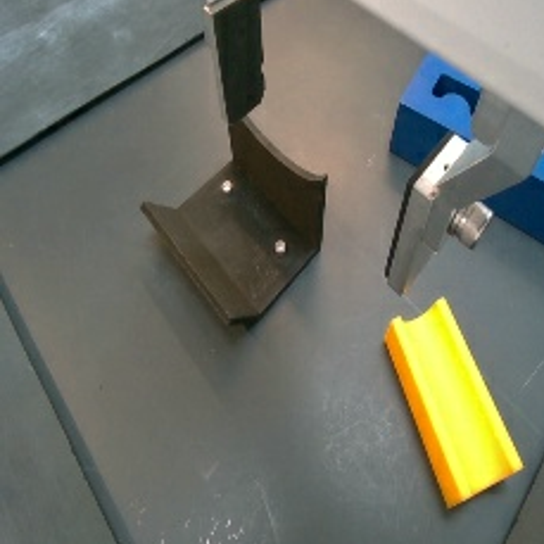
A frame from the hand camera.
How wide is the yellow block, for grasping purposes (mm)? 51 mm
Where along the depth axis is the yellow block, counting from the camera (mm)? 256 mm
